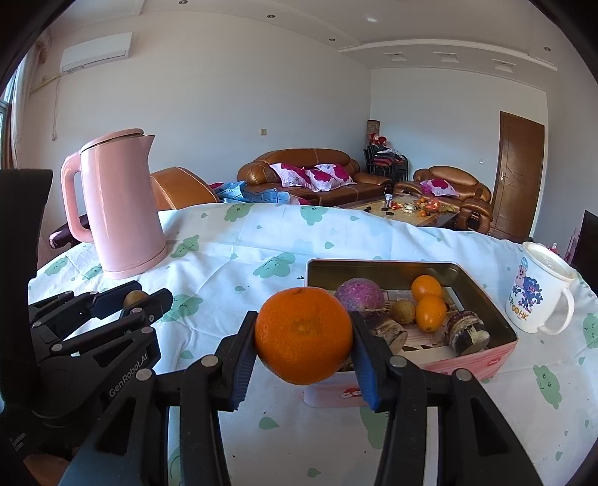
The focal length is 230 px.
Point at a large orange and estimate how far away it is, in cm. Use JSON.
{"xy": [304, 329], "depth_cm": 8.8}
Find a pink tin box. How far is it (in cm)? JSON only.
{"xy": [339, 390], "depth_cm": 13.4}
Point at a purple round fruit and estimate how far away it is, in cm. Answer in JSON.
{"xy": [358, 294], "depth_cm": 20.1}
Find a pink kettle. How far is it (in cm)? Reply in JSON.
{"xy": [125, 233], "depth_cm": 28.0}
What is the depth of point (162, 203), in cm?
113.6
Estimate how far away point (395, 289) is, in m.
0.278
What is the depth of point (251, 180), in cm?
242.5
